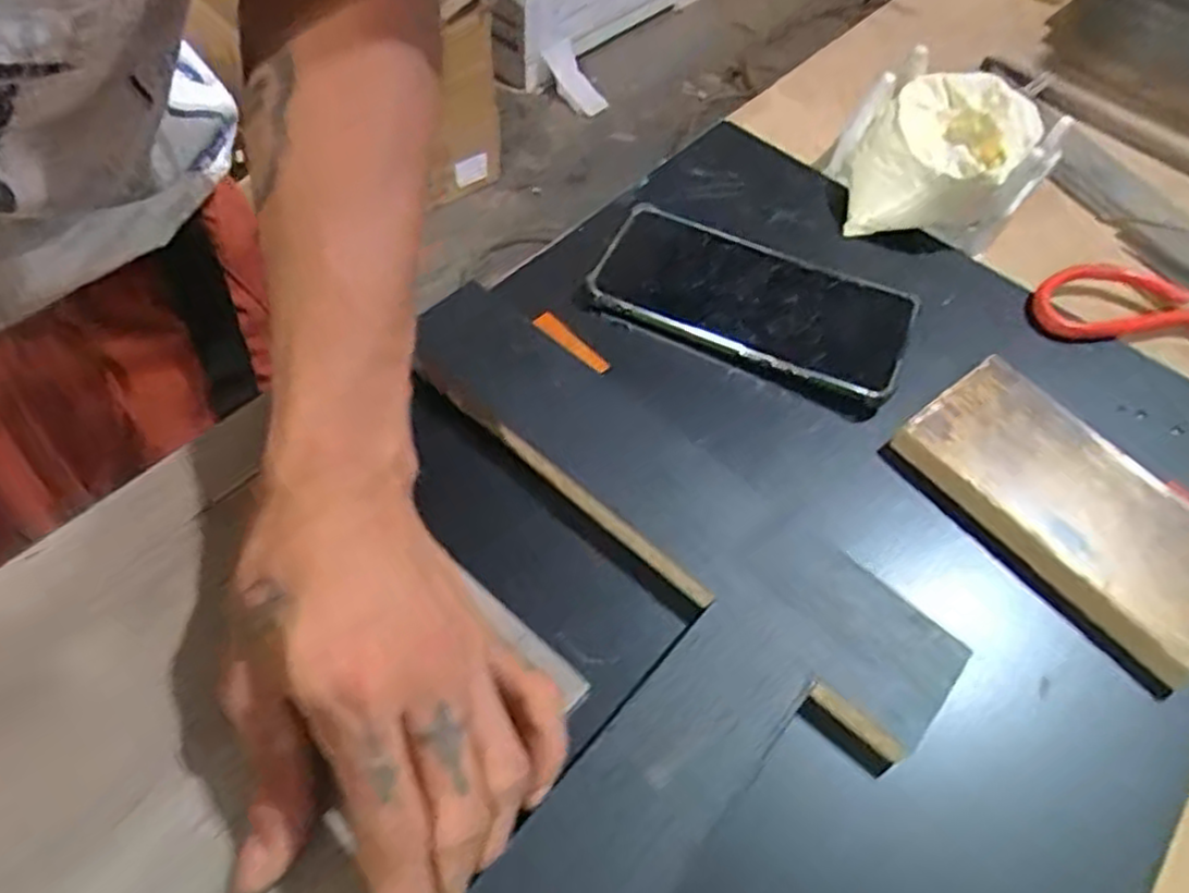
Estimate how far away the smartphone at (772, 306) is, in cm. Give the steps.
Opposite edges: (605, 250), (903, 358)
Physical size across the line of sight: about 16.8 cm
Size in pixels = sqrt((903 - 605)^2 + (358 - 250)^2) = 317 px
Focal length: about 790 px
Depth = focal length * physical size / size in pixels = 790 * 16.8 / 317 = 41.9 cm
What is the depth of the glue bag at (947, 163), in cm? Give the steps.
Opposite edges: (967, 71), (871, 235)
Physical size across the line of sight: about 11.3 cm
Size in pixels = sqrt((967 - 871)^2 + (235 - 71)^2) = 190 px
Depth = focal length * physical size / size in pixels = 790 * 11.3 / 190 = 47.0 cm
